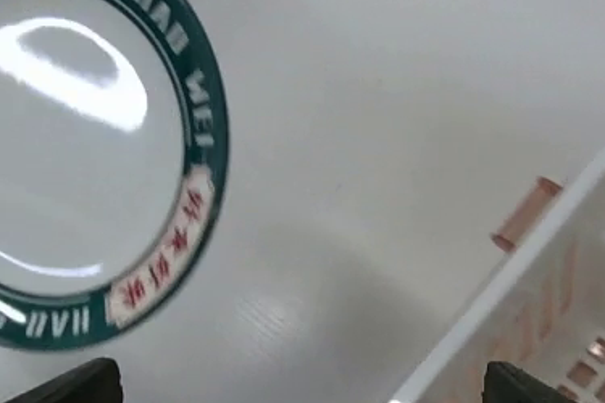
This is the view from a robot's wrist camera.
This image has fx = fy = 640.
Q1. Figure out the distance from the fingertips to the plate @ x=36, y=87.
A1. About 8.7in straight-line.

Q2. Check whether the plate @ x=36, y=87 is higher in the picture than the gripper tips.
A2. Yes.

